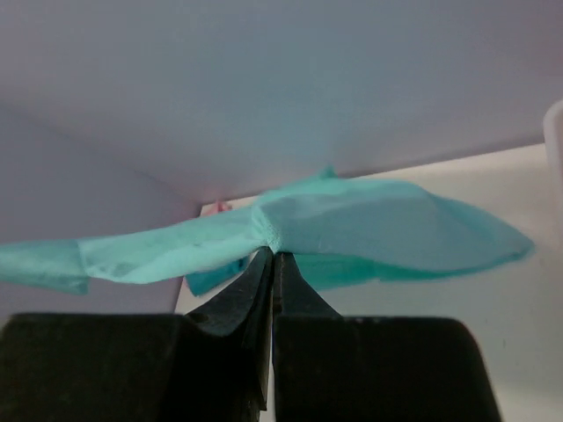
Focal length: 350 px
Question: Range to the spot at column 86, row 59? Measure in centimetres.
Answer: 55.7

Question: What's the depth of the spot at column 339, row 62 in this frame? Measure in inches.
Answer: 19.5

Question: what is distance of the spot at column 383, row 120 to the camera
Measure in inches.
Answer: 24.0

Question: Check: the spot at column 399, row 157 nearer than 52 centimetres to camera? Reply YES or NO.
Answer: NO.

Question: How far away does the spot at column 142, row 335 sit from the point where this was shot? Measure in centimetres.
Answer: 3.3

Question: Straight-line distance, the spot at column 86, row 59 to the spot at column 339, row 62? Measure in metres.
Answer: 0.409

